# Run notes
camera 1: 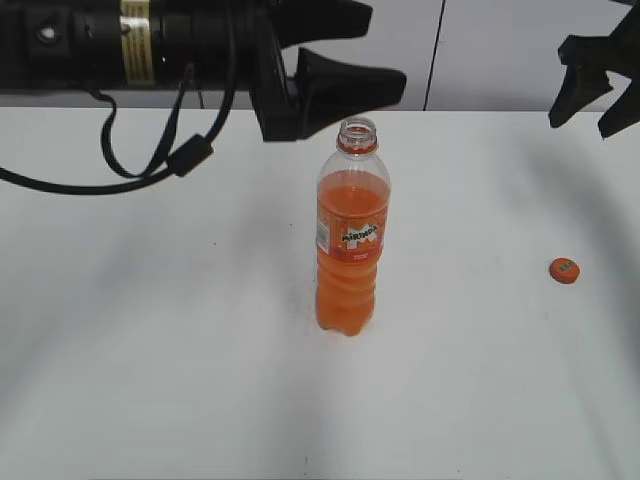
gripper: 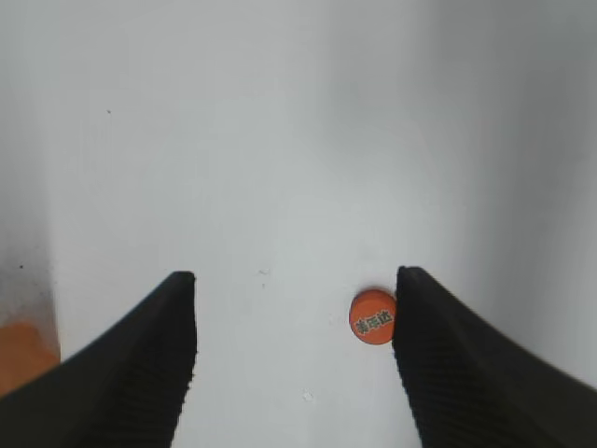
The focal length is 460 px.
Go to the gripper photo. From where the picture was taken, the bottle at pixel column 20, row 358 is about 31.2 cm away.
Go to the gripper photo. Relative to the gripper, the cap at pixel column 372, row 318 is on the right.
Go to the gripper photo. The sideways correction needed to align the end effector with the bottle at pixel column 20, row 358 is 18.4 cm to the left.
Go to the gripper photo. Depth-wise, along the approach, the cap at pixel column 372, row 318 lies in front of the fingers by 11.9 cm.
